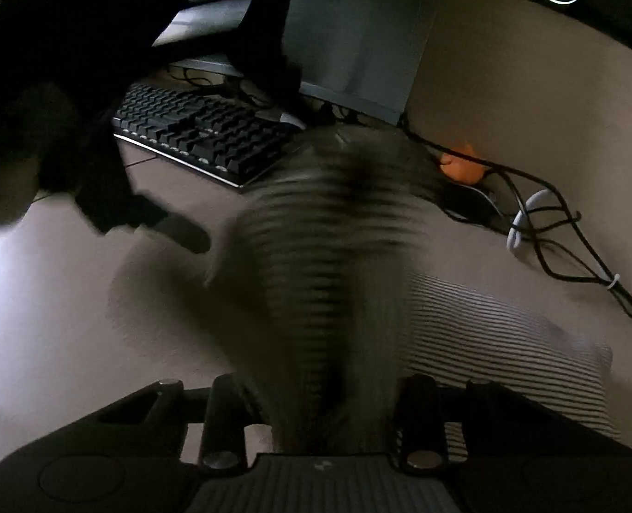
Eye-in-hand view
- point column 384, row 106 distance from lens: 13.0 in.
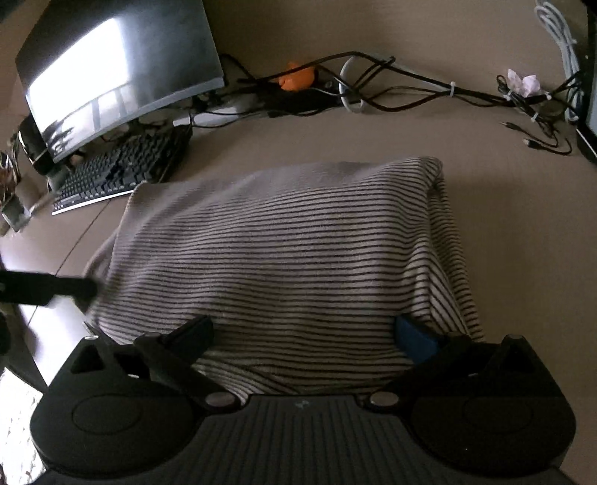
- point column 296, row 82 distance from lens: 14.8 in.
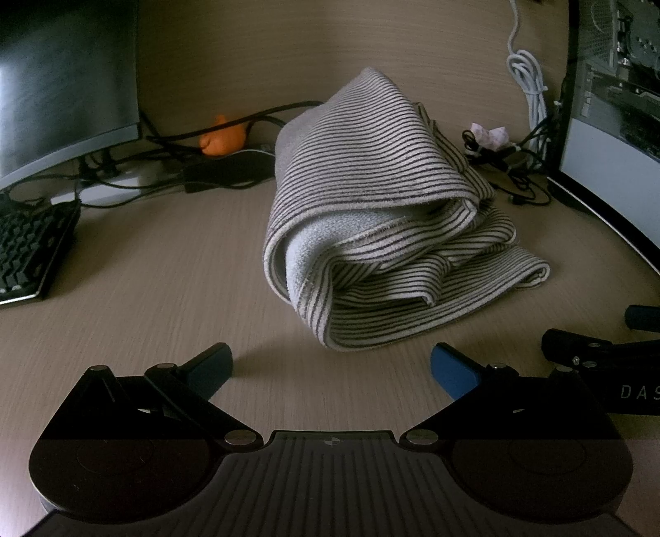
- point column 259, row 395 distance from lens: 5.6 in.
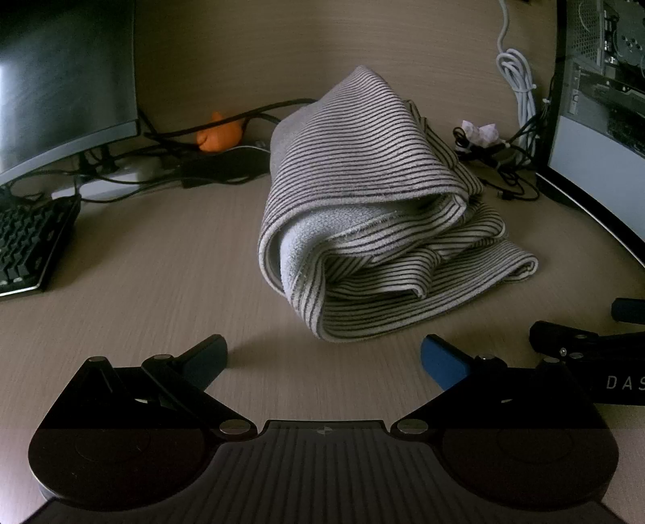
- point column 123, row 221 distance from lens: 10.8 in.
